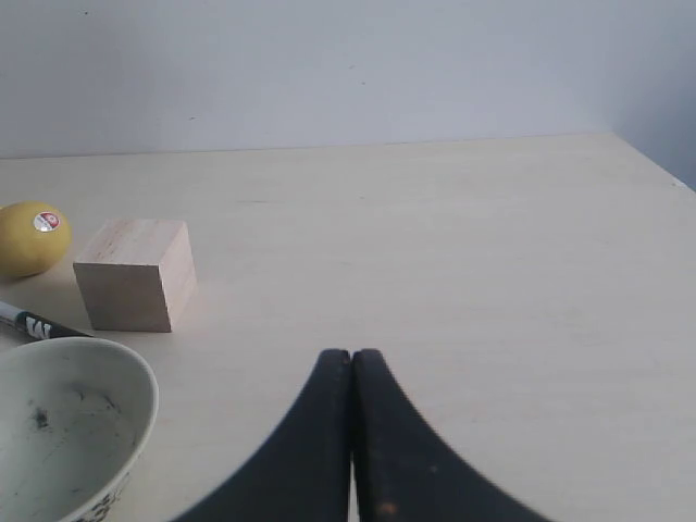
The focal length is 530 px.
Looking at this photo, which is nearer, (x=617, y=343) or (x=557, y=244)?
(x=617, y=343)

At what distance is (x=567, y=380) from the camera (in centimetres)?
34.9

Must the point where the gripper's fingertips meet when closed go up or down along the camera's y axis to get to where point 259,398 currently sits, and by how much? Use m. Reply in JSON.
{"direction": "down", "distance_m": 0.067}

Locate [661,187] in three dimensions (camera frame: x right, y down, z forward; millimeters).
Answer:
(335, -55, 575)

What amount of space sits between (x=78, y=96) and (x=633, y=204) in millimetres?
632

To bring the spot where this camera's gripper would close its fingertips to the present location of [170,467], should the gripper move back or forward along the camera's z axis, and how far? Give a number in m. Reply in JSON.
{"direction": "forward", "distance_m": 0.177}

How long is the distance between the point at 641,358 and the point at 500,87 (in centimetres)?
40.6

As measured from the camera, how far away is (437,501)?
64 mm

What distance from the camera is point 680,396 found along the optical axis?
33.6 cm

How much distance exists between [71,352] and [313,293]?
0.180 meters

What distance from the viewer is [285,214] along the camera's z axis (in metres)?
0.544

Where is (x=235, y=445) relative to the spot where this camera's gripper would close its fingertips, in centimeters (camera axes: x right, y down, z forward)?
(-6.5, 8.5, 19.0)

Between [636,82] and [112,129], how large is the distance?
658 millimetres

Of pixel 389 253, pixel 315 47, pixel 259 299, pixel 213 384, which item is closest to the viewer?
pixel 213 384

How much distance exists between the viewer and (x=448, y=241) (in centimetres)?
49.0

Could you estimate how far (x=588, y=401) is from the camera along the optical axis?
1.096 ft

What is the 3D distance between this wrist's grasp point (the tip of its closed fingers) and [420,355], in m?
0.257

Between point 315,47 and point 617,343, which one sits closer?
point 617,343

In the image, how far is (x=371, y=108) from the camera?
0.670 meters

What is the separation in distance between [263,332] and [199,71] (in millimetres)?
380

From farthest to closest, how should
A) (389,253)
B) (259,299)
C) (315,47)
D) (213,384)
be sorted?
(315,47)
(389,253)
(259,299)
(213,384)

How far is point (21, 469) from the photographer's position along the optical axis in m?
0.288

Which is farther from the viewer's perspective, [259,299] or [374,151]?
[374,151]

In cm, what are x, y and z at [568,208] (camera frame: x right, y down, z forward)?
(22.2, -3.1, 54.1)

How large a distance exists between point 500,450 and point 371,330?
0.403ft

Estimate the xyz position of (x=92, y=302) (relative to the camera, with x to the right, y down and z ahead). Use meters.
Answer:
(-0.183, 0.046, 0.389)

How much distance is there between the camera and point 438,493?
0.218 ft
